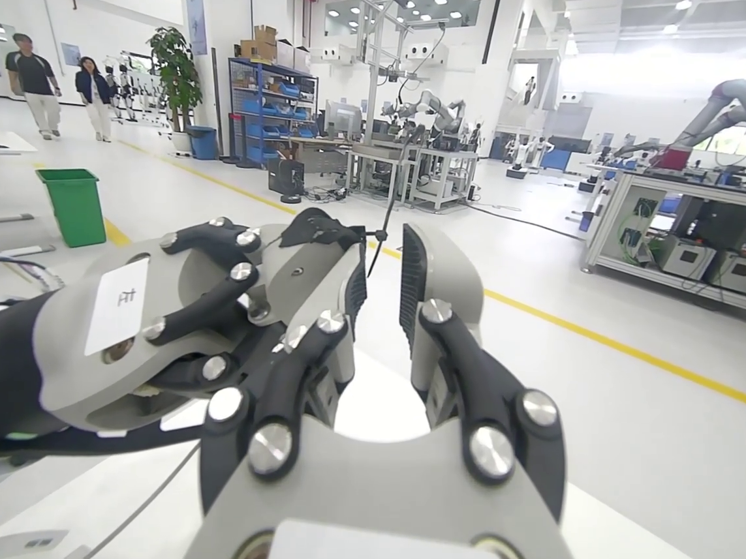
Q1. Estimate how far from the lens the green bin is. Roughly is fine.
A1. 6 ft.

